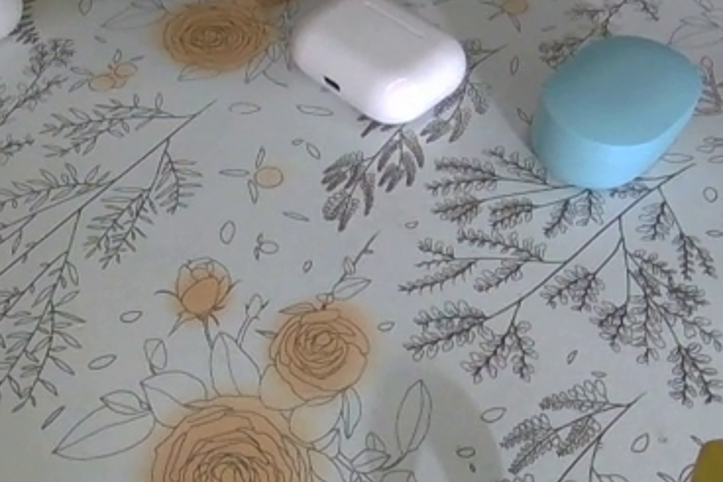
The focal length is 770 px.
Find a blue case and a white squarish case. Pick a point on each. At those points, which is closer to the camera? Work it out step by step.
Blue case: at (615, 111), depth: about 23.3 cm
White squarish case: at (380, 54), depth: about 25.8 cm
Compare the depths: 23.3 < 25.8
Closer to the camera: blue case
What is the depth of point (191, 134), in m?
0.26
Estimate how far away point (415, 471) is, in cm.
18.9
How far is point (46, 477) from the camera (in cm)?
18.8
